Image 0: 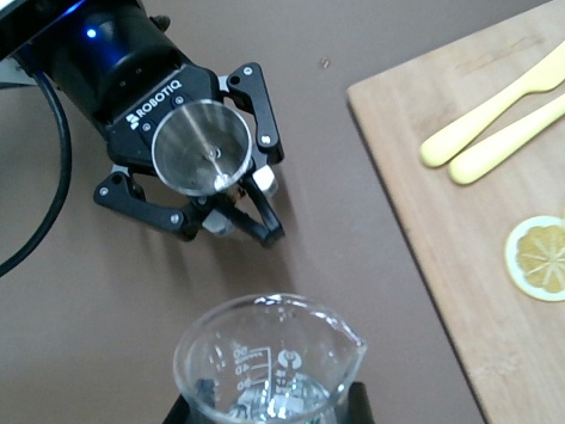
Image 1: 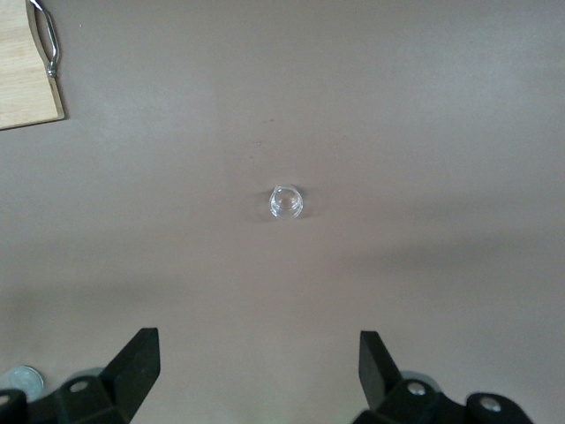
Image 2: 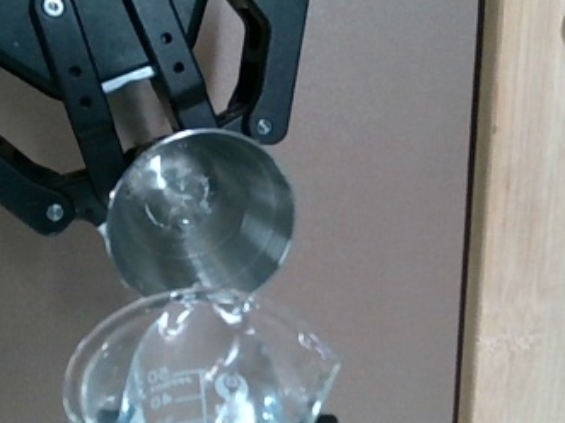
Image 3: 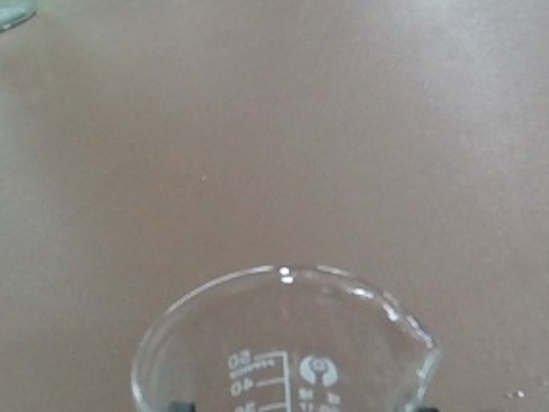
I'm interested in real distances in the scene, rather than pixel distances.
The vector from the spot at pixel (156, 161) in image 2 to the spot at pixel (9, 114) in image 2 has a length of 0.157 m.
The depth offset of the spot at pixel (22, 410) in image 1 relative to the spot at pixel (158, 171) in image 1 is -0.441 m.
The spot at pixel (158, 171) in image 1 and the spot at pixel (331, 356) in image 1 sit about 0.435 m from each other.
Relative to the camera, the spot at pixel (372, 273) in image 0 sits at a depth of 0.347 m.
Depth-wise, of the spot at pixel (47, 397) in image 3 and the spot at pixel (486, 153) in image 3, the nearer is the spot at pixel (47, 397) in image 3.
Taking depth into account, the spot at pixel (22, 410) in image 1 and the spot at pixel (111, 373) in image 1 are 0.025 m apart.
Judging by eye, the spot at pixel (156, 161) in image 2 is 0.153 m from the camera.
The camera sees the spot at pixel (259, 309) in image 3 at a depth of 0.169 m.
